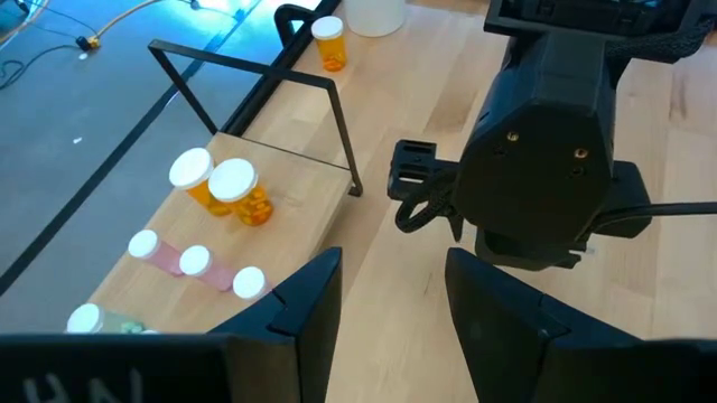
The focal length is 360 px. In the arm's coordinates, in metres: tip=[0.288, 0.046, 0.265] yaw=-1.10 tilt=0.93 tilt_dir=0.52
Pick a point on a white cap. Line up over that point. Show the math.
White cap: pixel (235, 177)
Where the gripper would land: (396, 385)
Error right in the picture ≈ -0.143 m
Error up in the picture ≈ 0.167 m
Picture right, in the arm's axes = (cos(yaw), sin(yaw)) = (cos(-1.10), sin(-1.10)) = (0.454, -0.891)
Picture up, in the arm's axes = (-sin(yaw), cos(yaw)) = (0.891, 0.454)
Move = error right × picture right + error up × picture up = -0.143 × (0.454, -0.891) + 0.167 × (0.891, 0.454) = (0.084, 0.203) m
Target = tip + move = (0.288, 0.046) + (0.084, 0.203) = (0.372, 0.249) m
Length of the move = √(0.084² + 0.203²) = 0.220 m
Lined up to begin with (within 0.02 m)? 0.220 ≥ 0.02, so no
